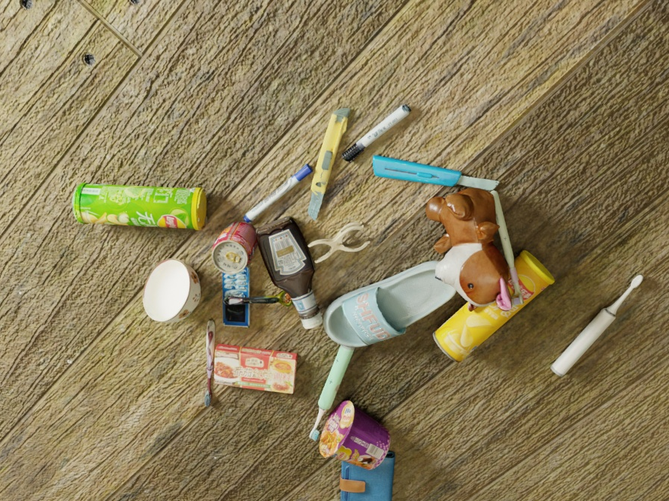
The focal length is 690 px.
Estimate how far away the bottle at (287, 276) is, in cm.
118.5
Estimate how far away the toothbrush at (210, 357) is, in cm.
130.2
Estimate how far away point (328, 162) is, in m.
1.122
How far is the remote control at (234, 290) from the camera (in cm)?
123.5
